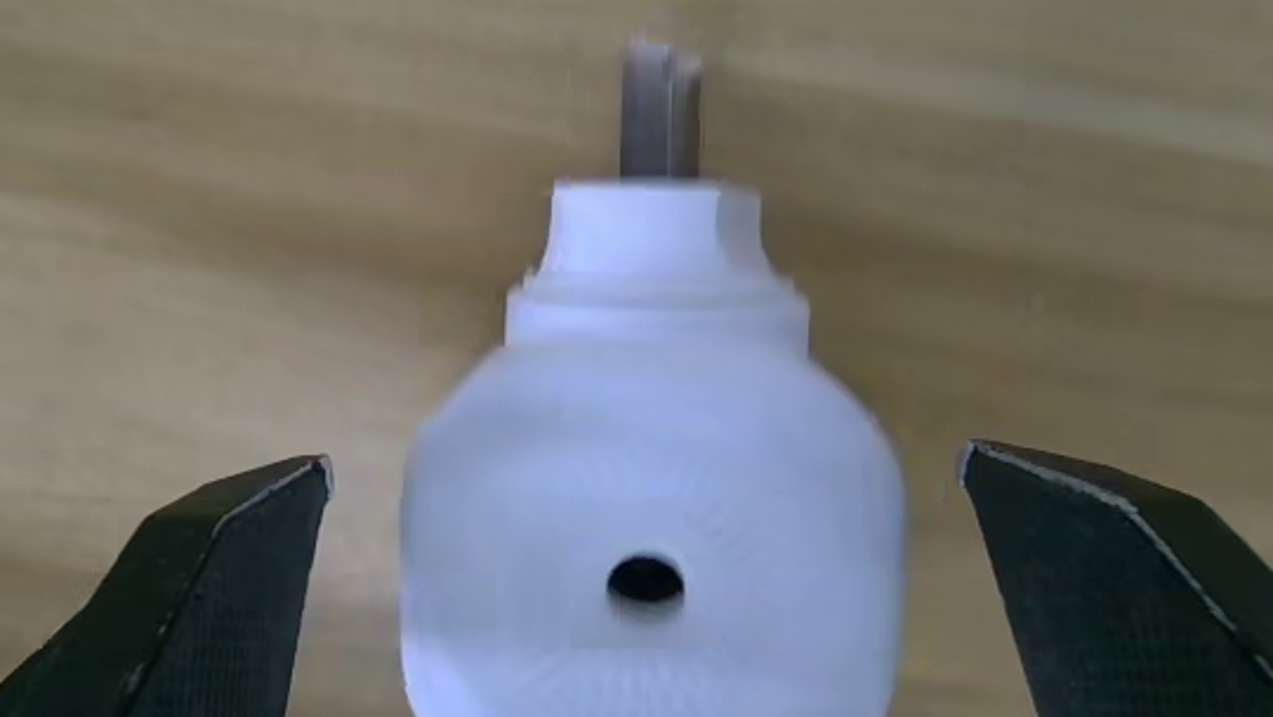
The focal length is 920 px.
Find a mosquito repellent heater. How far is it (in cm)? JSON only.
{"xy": [654, 600], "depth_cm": 9.3}
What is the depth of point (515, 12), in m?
0.12
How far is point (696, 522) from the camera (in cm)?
8.9
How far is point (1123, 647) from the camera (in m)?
0.07
